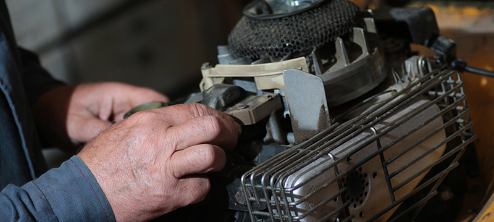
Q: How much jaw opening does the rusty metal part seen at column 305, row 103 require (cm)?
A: About 4 cm.
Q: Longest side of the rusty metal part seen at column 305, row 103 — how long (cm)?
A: About 7 cm.
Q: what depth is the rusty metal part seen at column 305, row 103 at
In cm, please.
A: About 62 cm.
